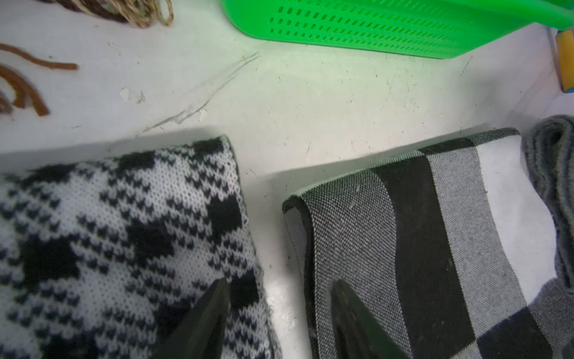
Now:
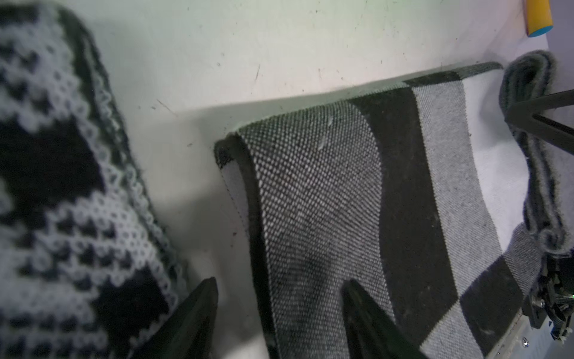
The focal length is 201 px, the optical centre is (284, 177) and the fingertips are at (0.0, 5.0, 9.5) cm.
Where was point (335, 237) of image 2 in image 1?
[360, 267]
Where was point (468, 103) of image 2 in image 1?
[483, 165]
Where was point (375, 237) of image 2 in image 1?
[392, 272]
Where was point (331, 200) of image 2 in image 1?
[357, 241]
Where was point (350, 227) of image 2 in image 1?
[371, 261]
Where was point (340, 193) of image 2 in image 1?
[363, 237]
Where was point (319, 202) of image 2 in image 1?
[349, 242]
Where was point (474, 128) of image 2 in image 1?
[490, 186]
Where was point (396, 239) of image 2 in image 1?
[411, 276]
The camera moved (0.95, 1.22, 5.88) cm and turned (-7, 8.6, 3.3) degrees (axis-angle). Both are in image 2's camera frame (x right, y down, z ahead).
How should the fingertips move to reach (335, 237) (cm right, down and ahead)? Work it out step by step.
Match in image 1: (360, 267)
Lens distortion: small
With the camera's turn undone = (360, 267) rotated by (7, -8.6, -3.3) degrees = (329, 232)
Disparity in x = 329 − 335 = -6 px, too small to triangulate
Depth by eye ≈ 11.0 cm
Right of the camera ≈ 2.8 cm
Down from the camera ≈ 3.1 cm
From the fingertips = (right, down, depth) − fingertips = (2.8, 3.1, 11.0) − (0.0, 5.0, 9.5) = (2.8, -1.9, 1.5) cm
Between the fingers? no
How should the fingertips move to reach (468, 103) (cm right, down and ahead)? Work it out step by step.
Match in image 1: (483, 165)
Lens distortion: small
With the camera's turn undone = (483, 165) rotated by (7, -8.6, -3.3) degrees = (432, 134)
Disparity in x = 432 − 468 = -36 px
Pixels from centre = 432 − 284 = 148 px
Depth = (focal length × move right − pixels from centre × move ahead) ÷ disparity = (201 × 0.95 − 148 × 5.88) ÷ (-36) = (190.95 − 870.24) ÷ (-36) = -679.29 ÷ (-36) = 18.9 cm
Right of the camera ≈ 17.4 cm
Down from the camera ≈ -6.5 cm
From the fingertips = (right, down, depth) − fingertips = (17.4, -6.5, 18.9) − (0.0, 5.0, 9.5) = (17.4, -11.5, 9.4) cm
Between the fingers? no
